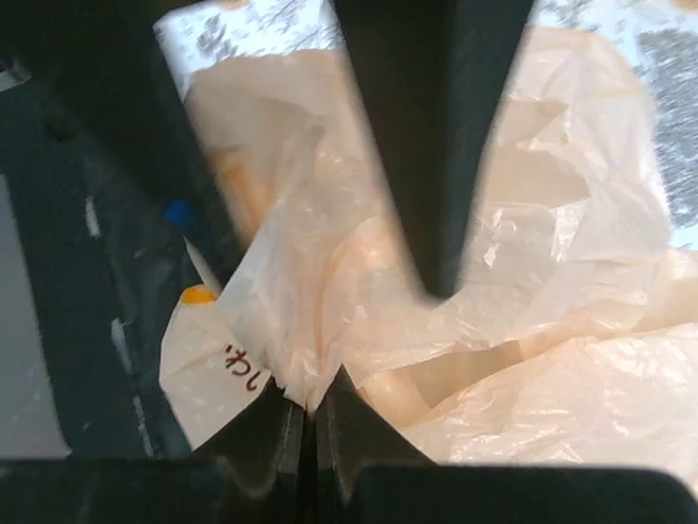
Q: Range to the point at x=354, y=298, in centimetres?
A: 13.1 centimetres
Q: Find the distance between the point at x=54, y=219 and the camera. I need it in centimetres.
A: 38.5 centimetres
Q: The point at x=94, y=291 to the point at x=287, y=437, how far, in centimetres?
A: 32.7 centimetres
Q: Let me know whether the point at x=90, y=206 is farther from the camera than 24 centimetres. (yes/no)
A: yes
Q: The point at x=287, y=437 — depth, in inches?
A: 3.4 inches
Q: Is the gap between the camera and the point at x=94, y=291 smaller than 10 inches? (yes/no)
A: no
